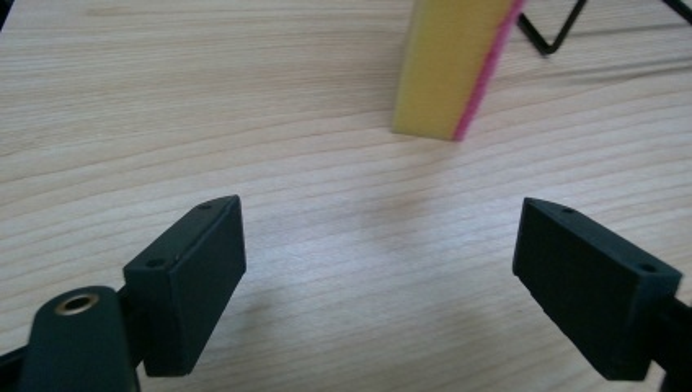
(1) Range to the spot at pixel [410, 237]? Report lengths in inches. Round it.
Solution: 5 in.
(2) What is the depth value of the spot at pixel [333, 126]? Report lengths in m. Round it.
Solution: 0.15 m.
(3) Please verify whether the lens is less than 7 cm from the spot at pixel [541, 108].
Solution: No.
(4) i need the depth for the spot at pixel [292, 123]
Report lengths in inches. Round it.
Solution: 6 in.
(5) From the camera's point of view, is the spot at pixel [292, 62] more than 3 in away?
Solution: Yes.
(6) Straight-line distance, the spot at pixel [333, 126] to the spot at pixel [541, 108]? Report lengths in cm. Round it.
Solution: 10 cm.
